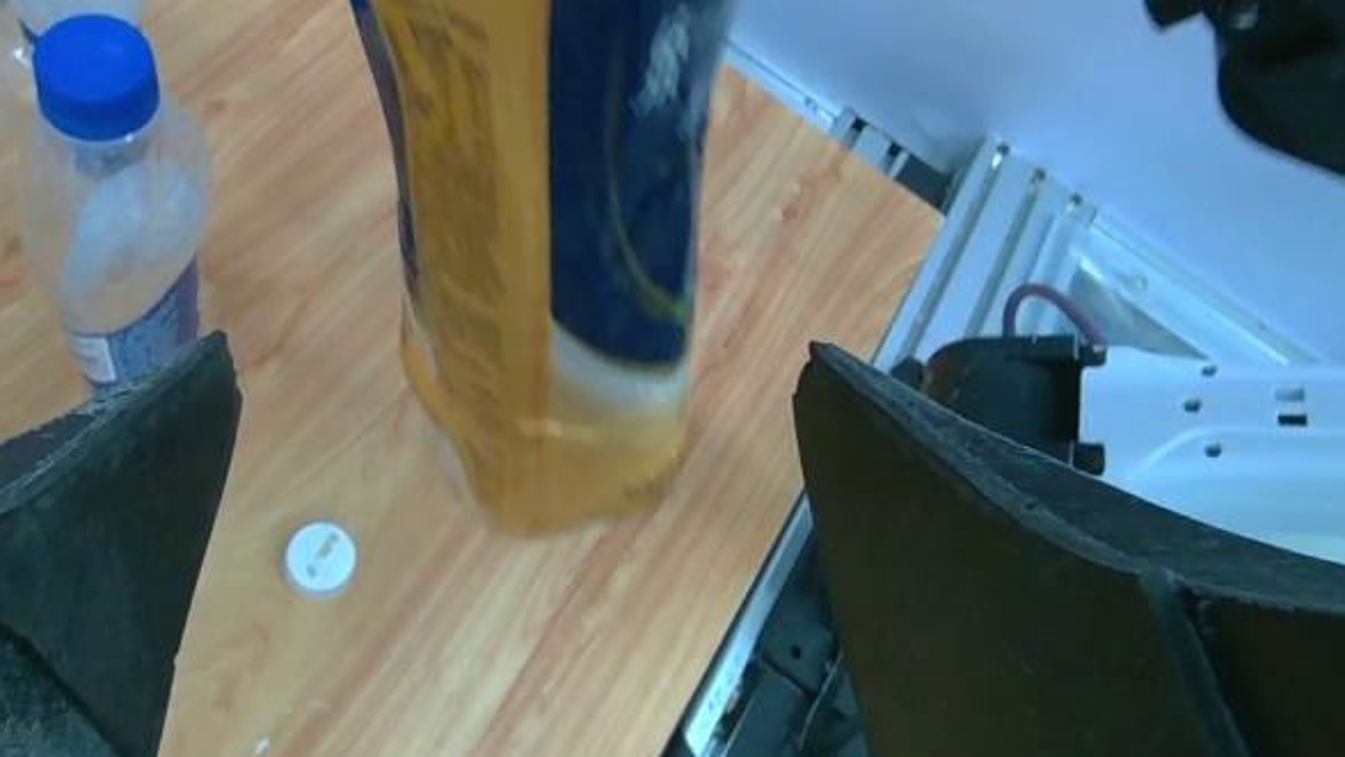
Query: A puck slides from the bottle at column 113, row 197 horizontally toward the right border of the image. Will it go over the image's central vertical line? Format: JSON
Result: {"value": "yes"}
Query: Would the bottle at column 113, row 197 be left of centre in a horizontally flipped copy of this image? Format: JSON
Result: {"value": "no"}
